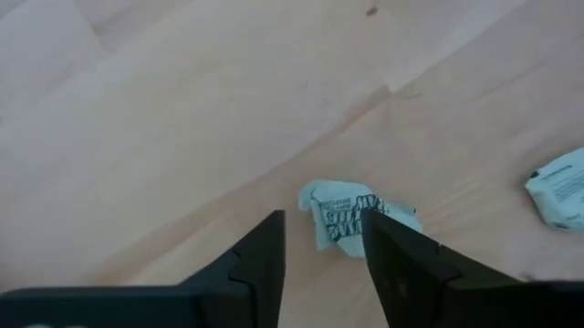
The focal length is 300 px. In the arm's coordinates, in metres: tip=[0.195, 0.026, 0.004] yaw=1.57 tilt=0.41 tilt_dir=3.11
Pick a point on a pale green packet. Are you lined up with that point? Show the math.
Pale green packet: pixel (338, 199)
Going straight down, the gripper lands at: (318, 214)
Error right in the picture ≈ 0.008 m
Error up in the picture ≈ 0.006 m
Picture right, in the arm's axes = (cos(yaw), sin(yaw)) = (cos(1.57), sin(1.57)) = (0.001, 1.000)
Picture up, in the arm's axes = (-sin(yaw), cos(yaw)) = (-1.000, 0.001)
Move = error right * picture right + error up * picture up = 0.008 * (0.001, 1.000) + 0.006 * (-1.000, 0.001) = (-0.006, 0.008) m
Goal = tip + move = (0.195, 0.026) + (-0.006, 0.008) = (0.189, 0.034) m
Distance to move = sqrt((-0.006)^2 + 0.008^2) = 0.010 m
Lined up (within 0.02 m)? 0.010 < 0.02, so yes
